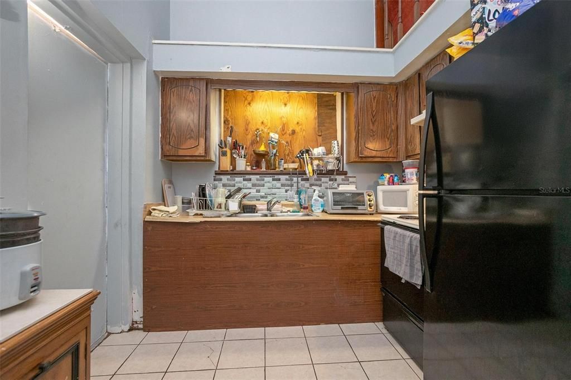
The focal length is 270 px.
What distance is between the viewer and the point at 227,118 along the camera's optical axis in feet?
9.48

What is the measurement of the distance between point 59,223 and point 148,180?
0.68 metres

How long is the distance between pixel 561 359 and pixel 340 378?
1094mm

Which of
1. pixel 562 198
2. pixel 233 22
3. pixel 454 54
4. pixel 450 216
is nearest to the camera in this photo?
pixel 562 198

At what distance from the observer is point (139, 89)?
207 cm

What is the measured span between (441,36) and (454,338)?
1.85 m

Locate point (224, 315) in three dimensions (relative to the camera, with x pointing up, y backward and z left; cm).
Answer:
(-95, -204, 46)

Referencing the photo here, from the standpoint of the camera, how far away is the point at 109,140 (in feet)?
6.52

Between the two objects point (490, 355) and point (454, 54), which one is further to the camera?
point (454, 54)

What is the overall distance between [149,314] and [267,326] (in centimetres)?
88

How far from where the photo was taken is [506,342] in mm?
851

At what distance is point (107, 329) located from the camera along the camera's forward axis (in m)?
1.99

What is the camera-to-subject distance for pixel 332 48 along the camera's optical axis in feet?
7.83

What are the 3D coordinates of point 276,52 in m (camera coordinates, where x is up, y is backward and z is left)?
(1.20, -2.35, 0.08)

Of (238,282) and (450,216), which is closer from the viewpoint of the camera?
(450,216)

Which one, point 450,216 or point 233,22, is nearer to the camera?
point 450,216

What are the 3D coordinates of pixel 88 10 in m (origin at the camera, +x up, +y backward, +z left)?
(0.99, -1.49, 1.09)

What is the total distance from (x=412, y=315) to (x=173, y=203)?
7.03 feet

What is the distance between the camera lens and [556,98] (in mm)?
704

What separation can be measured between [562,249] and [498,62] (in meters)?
0.59

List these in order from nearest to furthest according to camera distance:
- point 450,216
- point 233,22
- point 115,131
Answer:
point 450,216 → point 115,131 → point 233,22

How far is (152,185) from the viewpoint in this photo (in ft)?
7.27

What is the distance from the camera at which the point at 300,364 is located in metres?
1.63
